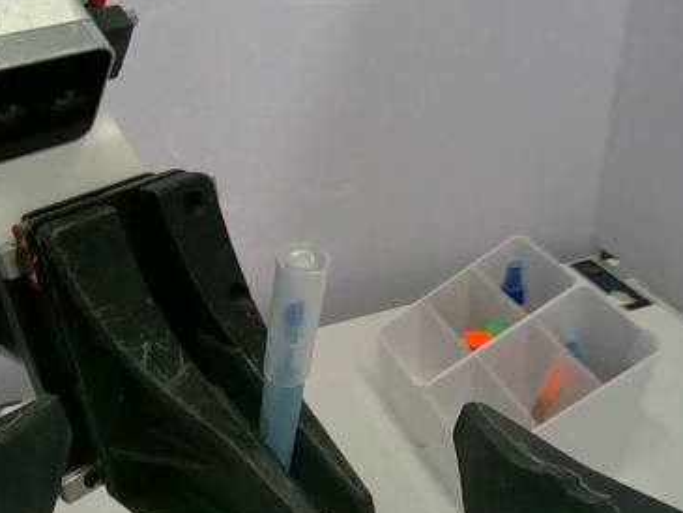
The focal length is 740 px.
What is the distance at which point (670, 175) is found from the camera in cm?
81.6

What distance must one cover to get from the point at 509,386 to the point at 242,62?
38.0 centimetres

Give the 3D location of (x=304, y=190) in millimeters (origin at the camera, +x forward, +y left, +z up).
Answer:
(780, 40, 68)

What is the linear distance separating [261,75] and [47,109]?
52.0cm

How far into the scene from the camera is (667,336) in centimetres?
76.8

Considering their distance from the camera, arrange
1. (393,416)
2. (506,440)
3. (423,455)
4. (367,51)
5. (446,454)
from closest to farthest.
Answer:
(506,440) → (446,454) → (423,455) → (393,416) → (367,51)

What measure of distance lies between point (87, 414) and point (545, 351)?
0.440m

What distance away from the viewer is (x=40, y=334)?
222 millimetres

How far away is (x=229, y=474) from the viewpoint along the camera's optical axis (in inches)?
8.11

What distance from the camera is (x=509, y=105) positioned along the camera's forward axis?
0.822 metres

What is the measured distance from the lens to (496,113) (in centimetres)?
82.1

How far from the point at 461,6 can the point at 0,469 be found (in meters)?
0.718

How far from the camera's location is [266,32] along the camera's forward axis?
2.281 feet

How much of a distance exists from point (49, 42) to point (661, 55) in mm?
740

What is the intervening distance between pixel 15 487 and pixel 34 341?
0.113 metres

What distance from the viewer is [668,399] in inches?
26.85

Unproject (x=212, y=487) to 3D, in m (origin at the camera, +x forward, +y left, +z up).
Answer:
(0.214, 0.039, -0.070)

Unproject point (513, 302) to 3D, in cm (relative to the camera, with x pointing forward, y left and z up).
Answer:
(63.3, -14.5, -4.0)

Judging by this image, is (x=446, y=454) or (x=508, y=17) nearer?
(x=446, y=454)

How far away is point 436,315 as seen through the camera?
2.161ft

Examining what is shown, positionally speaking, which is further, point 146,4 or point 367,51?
point 367,51

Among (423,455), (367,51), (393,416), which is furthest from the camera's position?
(367,51)

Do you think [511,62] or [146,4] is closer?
[146,4]
